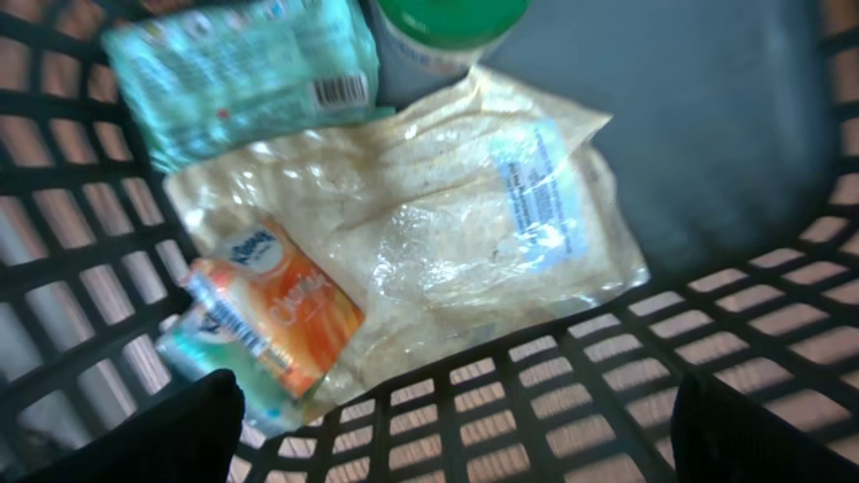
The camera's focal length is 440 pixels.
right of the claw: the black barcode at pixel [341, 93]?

No

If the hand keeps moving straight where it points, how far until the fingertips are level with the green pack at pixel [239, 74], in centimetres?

15.1 cm

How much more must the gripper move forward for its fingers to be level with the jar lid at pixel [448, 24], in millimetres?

111 mm

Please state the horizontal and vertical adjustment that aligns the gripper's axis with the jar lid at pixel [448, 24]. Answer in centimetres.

Right 0.7 cm; up 7.4 cm

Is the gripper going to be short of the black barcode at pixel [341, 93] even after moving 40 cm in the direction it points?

No

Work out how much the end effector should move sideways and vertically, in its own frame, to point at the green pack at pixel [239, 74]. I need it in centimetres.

Left 9.1 cm; up 5.3 cm

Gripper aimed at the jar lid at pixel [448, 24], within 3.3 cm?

No

